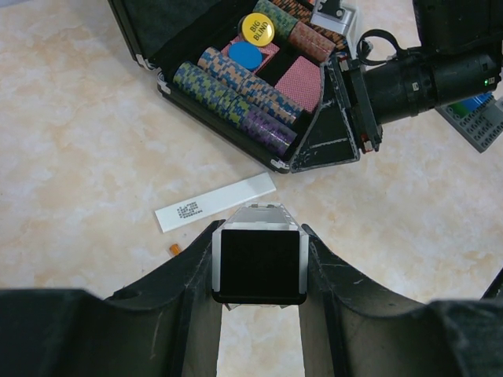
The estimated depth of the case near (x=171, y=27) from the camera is 17.4 inches.
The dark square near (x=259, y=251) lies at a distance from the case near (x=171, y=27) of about 16.7 inches.
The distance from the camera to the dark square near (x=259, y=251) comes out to 4.1 inches.
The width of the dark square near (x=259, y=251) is 0.9 inches.
